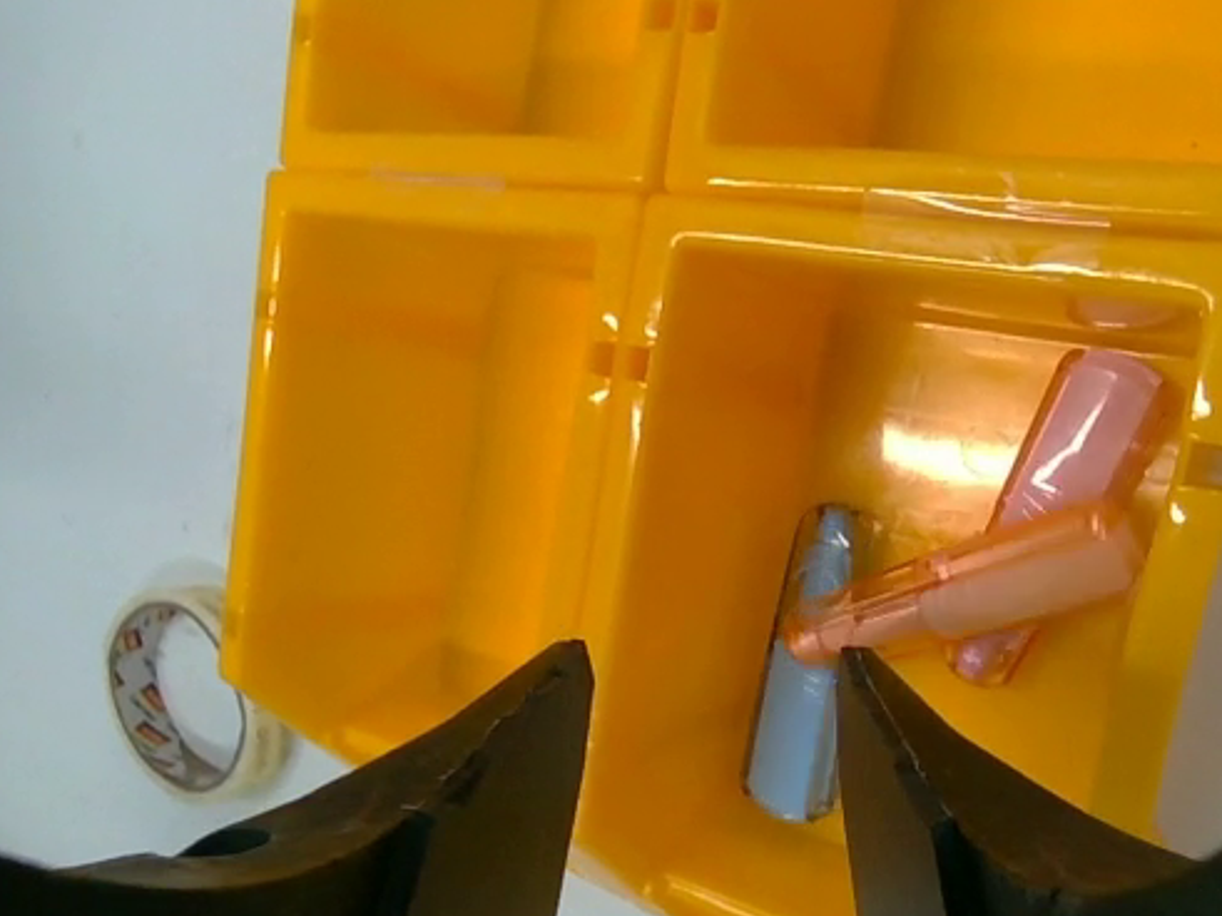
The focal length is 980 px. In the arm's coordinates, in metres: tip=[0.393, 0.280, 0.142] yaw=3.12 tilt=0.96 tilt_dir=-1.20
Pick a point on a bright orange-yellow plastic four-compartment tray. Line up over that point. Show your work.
Bright orange-yellow plastic four-compartment tray: pixel (660, 252)
Where the gripper would land: (923, 619)
Offset right in the picture ≈ -0.035 m
Offset up in the picture ≈ 0.077 m
Picture right, in the arm's axes = (cos(yaw), sin(yaw)) = (cos(3.12), sin(3.12)) = (-1.000, 0.022)
Picture up, in the arm's axes = (-sin(yaw), cos(yaw)) = (-0.022, -1.000)
Move = offset right · picture right + offset up · picture up = -0.035 · (-1.000, 0.022) + 0.077 · (-0.022, -1.000) = (0.033, -0.078) m
Target = tip + move = (0.393, 0.280) + (0.033, -0.078) = (0.426, 0.202) m
Length of the move = √(0.033² + (-0.078)²) = 0.085 m
Lined up already (within 0.02 m)? 0.085 ≥ 0.02, so no
